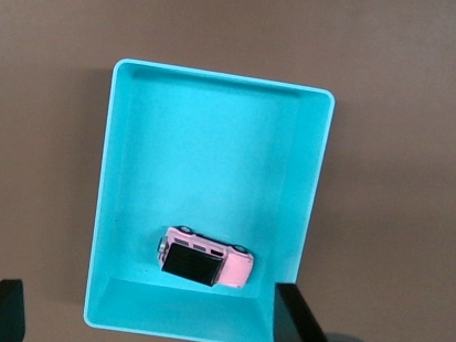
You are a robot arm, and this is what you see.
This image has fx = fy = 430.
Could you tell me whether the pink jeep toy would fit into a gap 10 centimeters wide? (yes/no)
Yes
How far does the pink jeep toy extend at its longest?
12.4 centimeters
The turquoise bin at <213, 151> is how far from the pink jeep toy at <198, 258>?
13.8 centimeters
